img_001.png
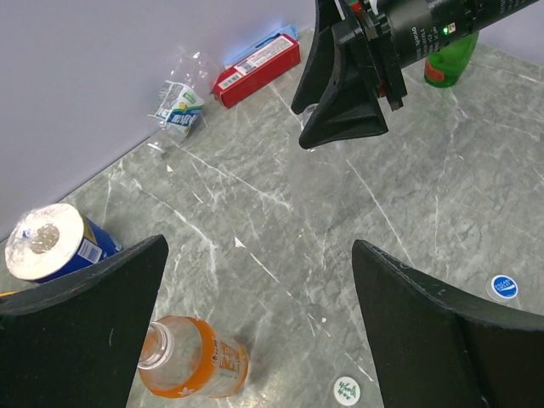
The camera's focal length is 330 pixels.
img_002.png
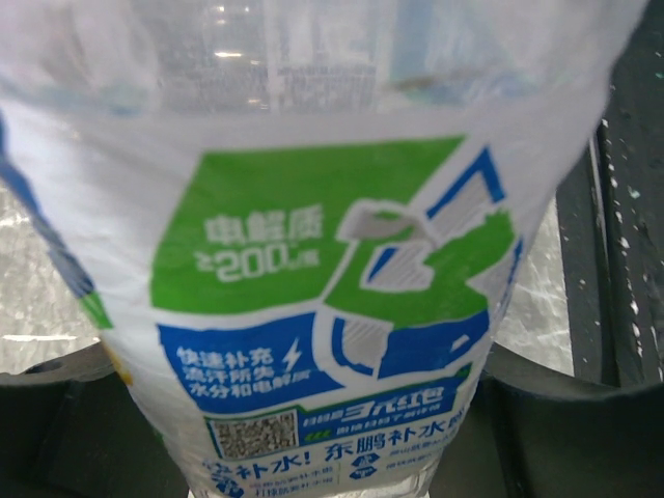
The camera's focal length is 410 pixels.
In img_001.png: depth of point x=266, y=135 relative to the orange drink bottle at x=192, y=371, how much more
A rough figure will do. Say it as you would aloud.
Thirty-four centimetres.
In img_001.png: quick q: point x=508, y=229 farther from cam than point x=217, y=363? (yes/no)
Yes.
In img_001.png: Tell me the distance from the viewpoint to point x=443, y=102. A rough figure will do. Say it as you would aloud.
Fifty-seven centimetres.
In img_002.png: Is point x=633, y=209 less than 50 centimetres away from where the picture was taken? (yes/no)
Yes.
